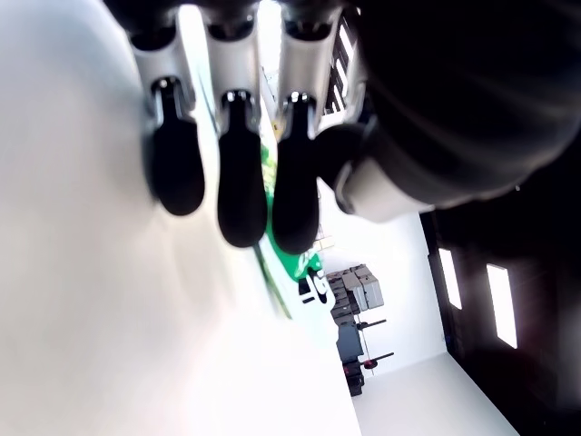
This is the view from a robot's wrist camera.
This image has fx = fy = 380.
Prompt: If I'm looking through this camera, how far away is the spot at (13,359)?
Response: 3.8 cm.

